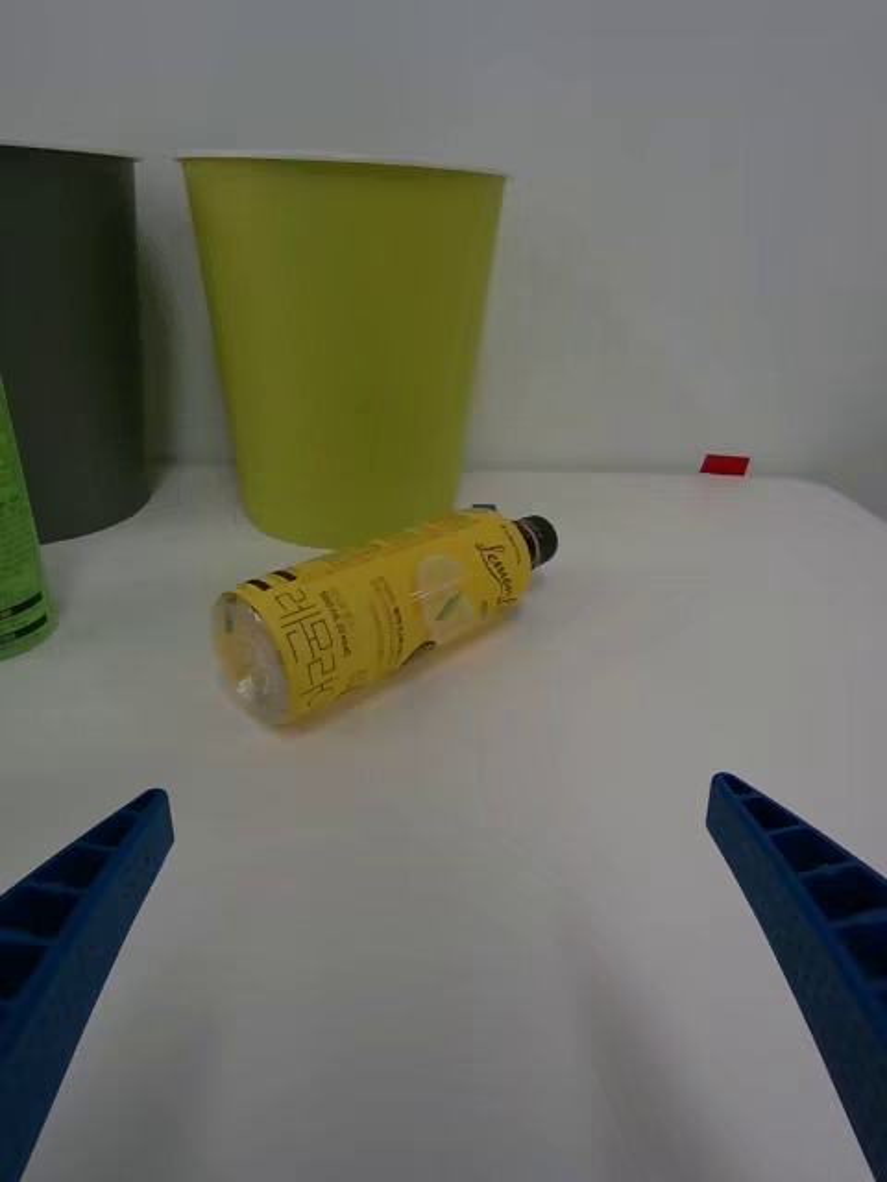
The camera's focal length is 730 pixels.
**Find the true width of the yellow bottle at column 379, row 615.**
5.9 cm

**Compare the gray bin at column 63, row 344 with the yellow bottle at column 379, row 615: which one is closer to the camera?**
the yellow bottle

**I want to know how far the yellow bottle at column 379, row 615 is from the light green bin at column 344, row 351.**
17.9 cm

